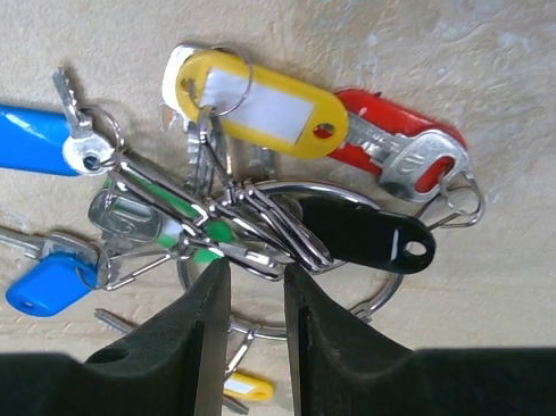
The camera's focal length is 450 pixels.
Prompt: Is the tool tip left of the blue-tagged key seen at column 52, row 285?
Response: Nope.

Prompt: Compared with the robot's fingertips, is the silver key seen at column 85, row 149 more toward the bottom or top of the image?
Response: Top.

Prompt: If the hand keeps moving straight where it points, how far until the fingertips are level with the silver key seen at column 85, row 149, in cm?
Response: ~2.1 cm.

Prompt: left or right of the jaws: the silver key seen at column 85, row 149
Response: Left.

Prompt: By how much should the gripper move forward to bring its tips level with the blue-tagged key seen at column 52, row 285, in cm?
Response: ~0.9 cm.

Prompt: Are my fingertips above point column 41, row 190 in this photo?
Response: Nope.

